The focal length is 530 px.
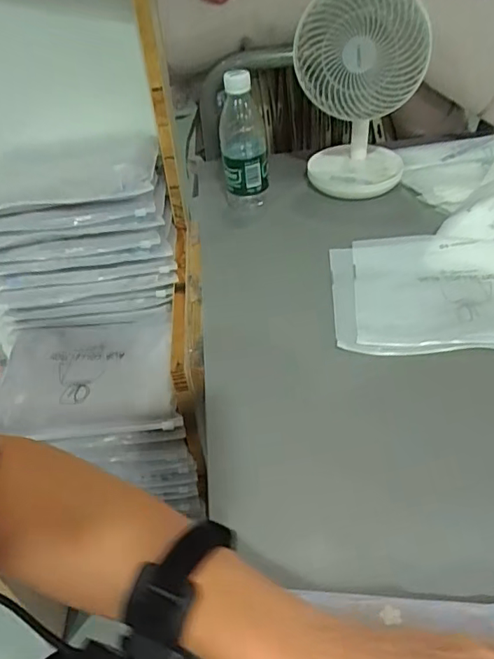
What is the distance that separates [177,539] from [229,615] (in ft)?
0.160

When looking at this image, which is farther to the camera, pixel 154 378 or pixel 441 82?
pixel 441 82

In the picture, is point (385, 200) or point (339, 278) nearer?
point (339, 278)

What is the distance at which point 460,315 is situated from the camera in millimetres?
539

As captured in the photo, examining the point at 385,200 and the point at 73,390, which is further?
the point at 385,200

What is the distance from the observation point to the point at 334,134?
3.016 feet

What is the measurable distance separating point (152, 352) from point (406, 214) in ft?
1.240

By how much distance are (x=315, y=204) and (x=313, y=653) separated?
0.592 m

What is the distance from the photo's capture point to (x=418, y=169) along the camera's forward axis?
757 millimetres

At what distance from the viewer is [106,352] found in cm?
61.9

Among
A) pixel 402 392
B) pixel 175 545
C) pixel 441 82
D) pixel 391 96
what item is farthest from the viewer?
pixel 441 82

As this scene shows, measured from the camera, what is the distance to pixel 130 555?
278 mm

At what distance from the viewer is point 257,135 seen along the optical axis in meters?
0.678

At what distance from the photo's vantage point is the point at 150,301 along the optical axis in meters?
0.651

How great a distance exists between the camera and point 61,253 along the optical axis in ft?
1.983

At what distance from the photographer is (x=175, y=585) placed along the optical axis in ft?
0.887

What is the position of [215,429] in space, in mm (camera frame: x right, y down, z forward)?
(-33, 104, 545)

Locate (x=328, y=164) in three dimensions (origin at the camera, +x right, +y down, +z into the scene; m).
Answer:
(0.121, -0.245, 0.782)

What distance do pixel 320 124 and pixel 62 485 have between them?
2.601ft

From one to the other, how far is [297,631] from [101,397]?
368 millimetres

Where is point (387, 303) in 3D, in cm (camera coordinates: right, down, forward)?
(14.9, -2.7, 55.9)

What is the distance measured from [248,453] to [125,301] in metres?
0.242

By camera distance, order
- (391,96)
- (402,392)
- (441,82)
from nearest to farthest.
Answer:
(402,392), (391,96), (441,82)
